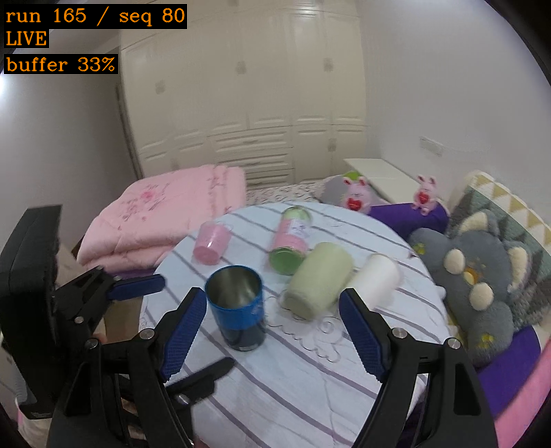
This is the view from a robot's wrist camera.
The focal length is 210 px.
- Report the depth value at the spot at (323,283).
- Approx. 27.9 centimeters
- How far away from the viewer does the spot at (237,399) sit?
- Approx. 20.2 centimeters
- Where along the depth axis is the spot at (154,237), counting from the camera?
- Approx. 84.1 centimeters
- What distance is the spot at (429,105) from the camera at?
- Approx. 88.3 centimeters
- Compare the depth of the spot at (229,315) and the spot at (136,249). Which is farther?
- The spot at (136,249)
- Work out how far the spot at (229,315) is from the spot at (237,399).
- Approx. 11.6 centimeters
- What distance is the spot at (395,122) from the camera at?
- Approx. 131.7 centimeters
